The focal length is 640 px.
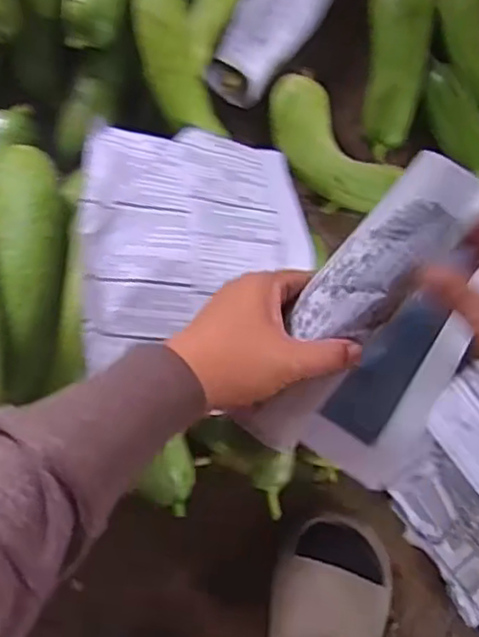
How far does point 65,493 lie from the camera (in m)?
0.280

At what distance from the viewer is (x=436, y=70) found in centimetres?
62.5

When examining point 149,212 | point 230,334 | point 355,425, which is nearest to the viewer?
point 230,334

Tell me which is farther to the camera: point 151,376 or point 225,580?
point 225,580

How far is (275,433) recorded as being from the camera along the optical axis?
14.95 inches

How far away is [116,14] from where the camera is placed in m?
0.571

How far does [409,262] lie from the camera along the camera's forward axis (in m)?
0.362

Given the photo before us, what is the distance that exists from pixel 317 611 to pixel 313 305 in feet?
1.069

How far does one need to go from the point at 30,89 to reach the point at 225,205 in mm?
220

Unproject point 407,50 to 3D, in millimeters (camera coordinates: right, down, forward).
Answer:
(159, -254, 619)

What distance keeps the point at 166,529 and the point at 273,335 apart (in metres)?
0.338

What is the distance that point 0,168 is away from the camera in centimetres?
49.8

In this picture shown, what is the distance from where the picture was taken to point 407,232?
361 millimetres

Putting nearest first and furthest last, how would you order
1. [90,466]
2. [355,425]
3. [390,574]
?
1. [90,466]
2. [355,425]
3. [390,574]

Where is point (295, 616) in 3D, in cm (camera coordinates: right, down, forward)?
(5.0, 26.6, 55.2)

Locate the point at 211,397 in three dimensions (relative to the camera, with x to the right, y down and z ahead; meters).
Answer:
(-0.015, 0.042, 0.333)

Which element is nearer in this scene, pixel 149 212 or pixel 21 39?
pixel 149 212

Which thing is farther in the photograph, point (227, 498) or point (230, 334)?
point (227, 498)

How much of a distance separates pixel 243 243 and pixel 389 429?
0.200m

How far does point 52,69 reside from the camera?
58.9 cm

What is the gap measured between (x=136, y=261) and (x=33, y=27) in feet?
0.852

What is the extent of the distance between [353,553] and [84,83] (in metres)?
0.502

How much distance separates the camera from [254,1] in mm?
614
